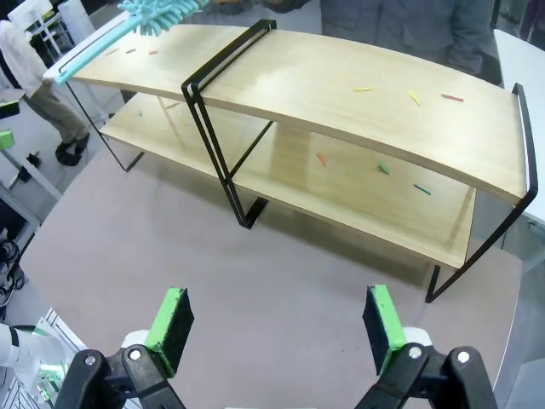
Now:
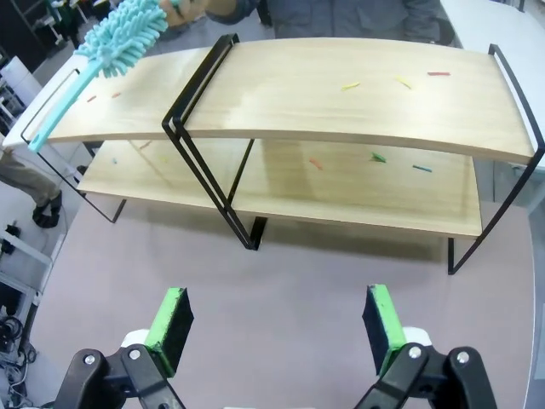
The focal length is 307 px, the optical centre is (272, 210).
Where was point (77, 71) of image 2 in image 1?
[123, 22]
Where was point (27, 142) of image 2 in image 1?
[59, 77]
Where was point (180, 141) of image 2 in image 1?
[194, 105]
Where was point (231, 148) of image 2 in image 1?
[247, 126]
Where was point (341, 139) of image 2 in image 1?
[336, 135]
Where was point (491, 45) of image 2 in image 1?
[516, 84]
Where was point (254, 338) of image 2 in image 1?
[222, 310]
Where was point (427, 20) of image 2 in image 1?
[471, 52]
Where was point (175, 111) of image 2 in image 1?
[196, 77]
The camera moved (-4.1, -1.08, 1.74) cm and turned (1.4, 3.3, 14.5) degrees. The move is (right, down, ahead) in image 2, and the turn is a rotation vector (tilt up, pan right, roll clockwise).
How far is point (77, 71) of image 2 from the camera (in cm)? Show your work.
Same point in image 1: (123, 22)
Lens distortion: too large to triangulate
Estimated depth ≈ 55.2 cm
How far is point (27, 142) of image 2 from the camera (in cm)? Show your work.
Same point in image 1: (59, 77)
Lens distortion: too large to triangulate
Estimated depth ≈ 47.3 cm
